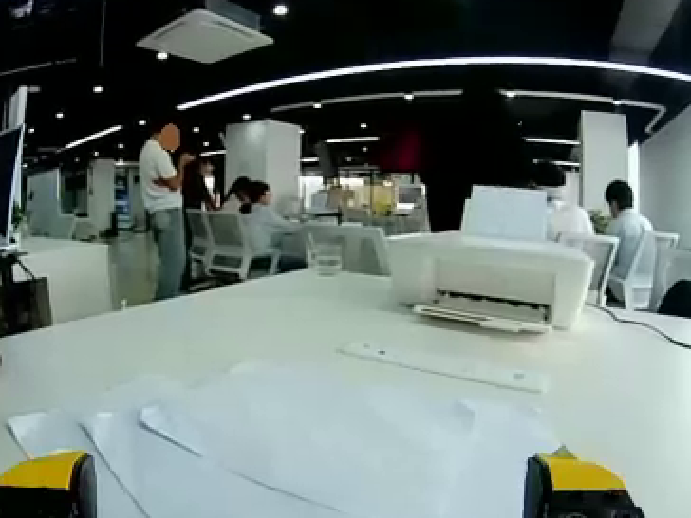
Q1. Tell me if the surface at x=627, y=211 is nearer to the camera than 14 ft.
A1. Yes

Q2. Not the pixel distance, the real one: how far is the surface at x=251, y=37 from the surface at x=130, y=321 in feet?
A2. 10.4

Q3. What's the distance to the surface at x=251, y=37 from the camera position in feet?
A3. 9.9

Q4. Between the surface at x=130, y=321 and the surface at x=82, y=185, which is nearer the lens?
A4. surface at x=130, y=321

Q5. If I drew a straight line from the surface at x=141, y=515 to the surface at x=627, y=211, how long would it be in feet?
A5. 9.5

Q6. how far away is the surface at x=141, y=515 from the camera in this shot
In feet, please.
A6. 0.7

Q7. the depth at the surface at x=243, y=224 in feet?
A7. 10.3

